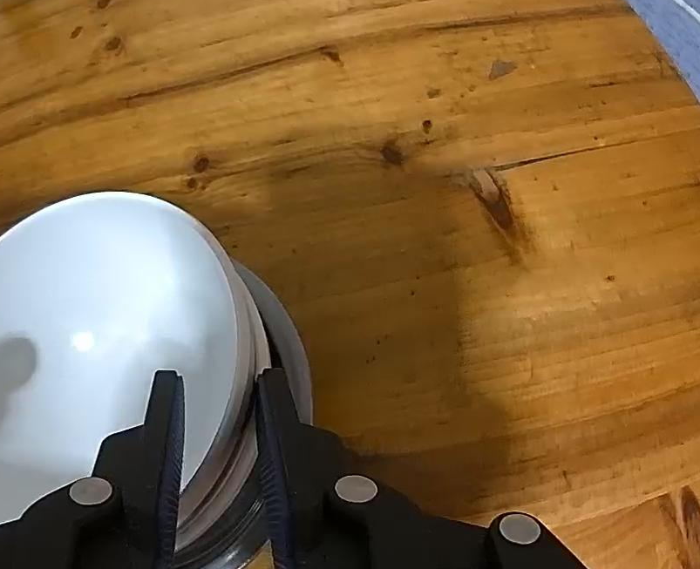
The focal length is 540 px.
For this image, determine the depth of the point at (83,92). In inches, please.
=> The camera is 11.1 in from the point at (83,92).
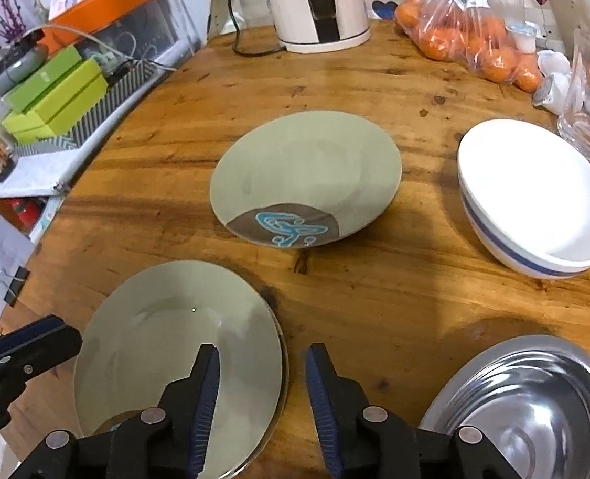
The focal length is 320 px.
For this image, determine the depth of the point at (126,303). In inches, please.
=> The camera is 8.1 in from the point at (126,303).
